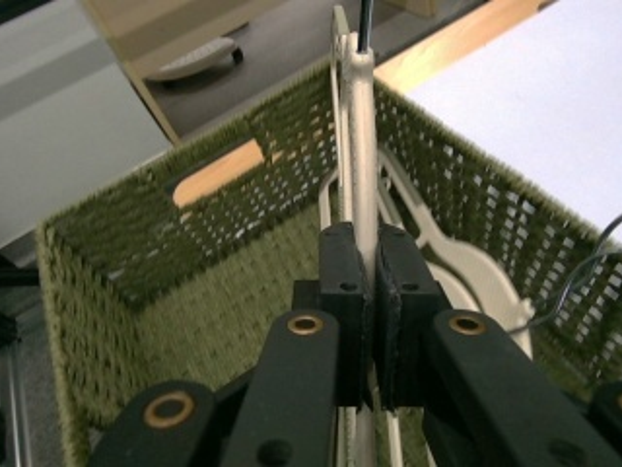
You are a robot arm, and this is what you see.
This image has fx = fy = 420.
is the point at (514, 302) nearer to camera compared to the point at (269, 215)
Yes
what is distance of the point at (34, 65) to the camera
1124 mm
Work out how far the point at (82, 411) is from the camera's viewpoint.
212 mm
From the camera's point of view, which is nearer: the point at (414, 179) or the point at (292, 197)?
The point at (414, 179)
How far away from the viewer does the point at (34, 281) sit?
1196 mm
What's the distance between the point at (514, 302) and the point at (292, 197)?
234 mm
